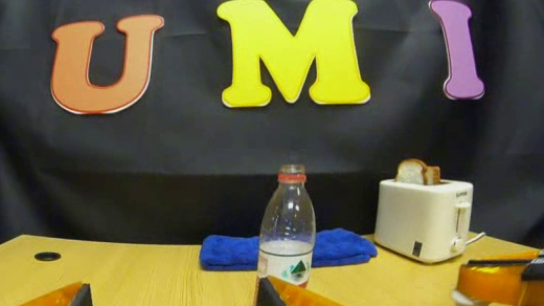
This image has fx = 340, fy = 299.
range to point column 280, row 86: 703 millimeters
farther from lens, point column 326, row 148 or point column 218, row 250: Point column 326, row 148
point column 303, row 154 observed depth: 701 millimeters
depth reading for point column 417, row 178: 619 millimeters
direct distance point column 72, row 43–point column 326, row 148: 653 millimeters
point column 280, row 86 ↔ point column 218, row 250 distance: 402 millimeters
